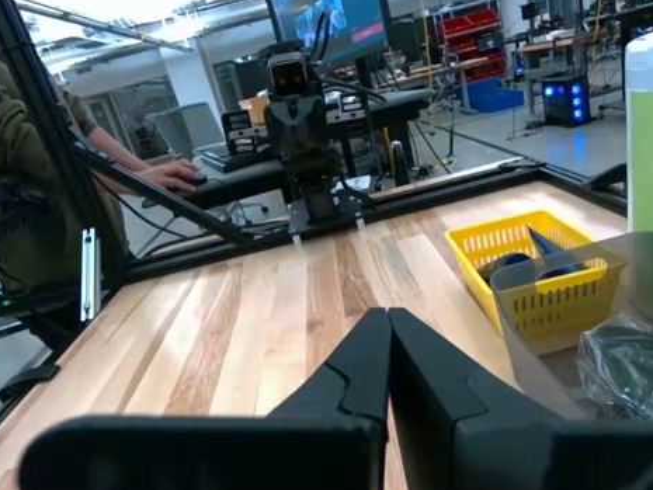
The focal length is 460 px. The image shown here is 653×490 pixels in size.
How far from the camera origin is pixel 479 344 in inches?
15.44

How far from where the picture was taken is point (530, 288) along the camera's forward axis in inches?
13.50

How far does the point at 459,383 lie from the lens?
6.6 cm

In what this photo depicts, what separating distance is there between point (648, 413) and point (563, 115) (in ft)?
16.503

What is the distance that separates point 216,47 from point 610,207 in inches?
192.82

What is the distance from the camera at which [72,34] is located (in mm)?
4458

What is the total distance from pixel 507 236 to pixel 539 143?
414.5 cm

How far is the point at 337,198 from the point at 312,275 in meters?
0.210

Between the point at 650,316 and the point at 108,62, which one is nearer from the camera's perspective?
the point at 650,316

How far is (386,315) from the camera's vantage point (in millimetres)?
98

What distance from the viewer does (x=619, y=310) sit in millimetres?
351

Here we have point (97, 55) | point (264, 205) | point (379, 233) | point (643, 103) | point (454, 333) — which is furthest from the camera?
point (97, 55)

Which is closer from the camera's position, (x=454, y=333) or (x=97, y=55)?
(x=454, y=333)

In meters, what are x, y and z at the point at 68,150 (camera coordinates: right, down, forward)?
(-0.400, -0.146, 0.718)

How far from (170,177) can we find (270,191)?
248mm

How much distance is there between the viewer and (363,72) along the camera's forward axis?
121.3 cm

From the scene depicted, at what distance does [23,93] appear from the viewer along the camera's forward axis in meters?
0.684

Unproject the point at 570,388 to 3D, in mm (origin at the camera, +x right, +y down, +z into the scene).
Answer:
(176, 103, 318)

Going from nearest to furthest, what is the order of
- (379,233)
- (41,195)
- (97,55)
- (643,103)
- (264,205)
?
1. (643,103)
2. (379,233)
3. (41,195)
4. (264,205)
5. (97,55)

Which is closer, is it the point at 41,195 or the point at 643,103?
the point at 643,103

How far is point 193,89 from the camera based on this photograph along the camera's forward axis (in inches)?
192.78

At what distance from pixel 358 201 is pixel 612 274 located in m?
0.502

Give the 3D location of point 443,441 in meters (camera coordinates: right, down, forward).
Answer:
(0.016, 0.027, 0.062)
